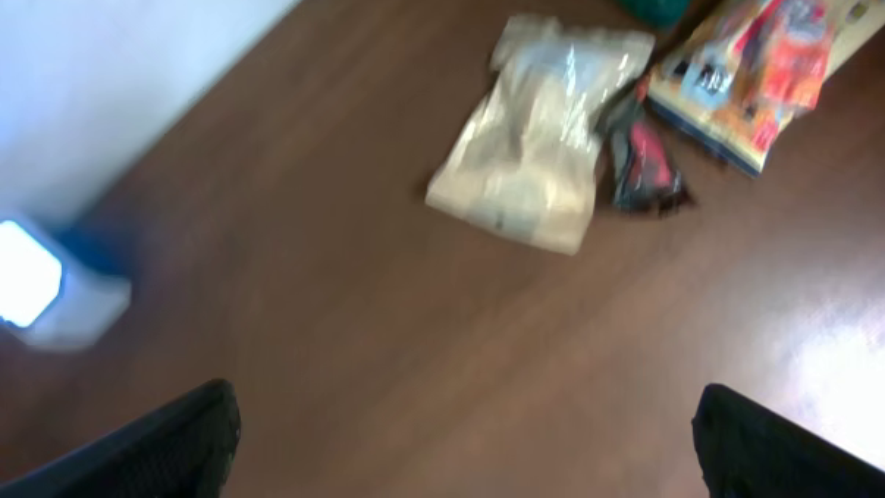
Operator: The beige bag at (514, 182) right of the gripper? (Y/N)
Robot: Y.
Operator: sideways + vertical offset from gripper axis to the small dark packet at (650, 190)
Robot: Right by 17.2 centimeters and down by 7.9 centimeters.
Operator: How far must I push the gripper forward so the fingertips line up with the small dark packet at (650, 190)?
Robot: 35.3 centimeters.
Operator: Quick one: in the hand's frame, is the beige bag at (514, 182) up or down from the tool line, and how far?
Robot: Down by 7.5 centimeters.
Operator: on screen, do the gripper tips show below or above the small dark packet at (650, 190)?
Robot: Below.
